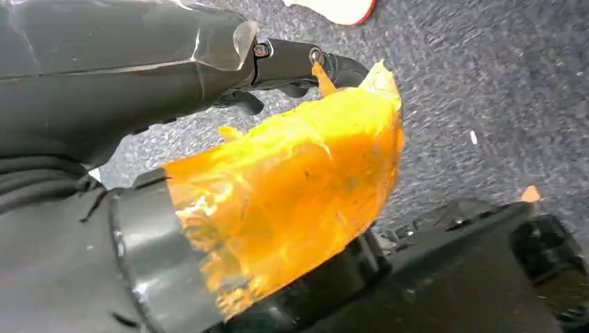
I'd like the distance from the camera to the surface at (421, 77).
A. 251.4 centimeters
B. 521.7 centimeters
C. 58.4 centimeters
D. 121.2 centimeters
C
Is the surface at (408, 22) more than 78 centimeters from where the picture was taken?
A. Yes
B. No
B
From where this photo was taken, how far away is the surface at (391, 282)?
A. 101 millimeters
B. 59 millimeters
A
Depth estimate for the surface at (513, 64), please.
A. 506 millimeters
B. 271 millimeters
A
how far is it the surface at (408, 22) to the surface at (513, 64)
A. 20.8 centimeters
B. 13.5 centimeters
A
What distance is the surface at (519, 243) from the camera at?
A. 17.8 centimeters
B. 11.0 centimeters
A
